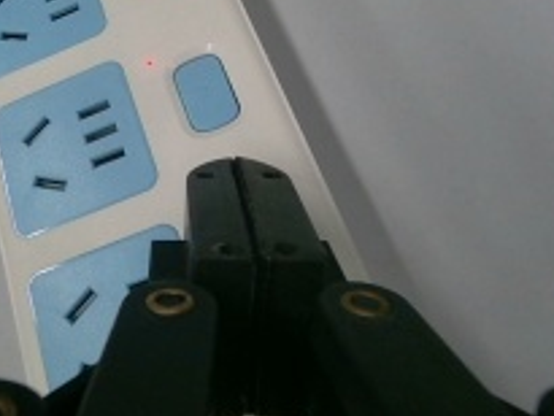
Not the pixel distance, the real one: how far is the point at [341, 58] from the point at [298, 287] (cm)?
9.9
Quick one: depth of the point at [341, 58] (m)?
0.159
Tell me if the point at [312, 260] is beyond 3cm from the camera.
Yes
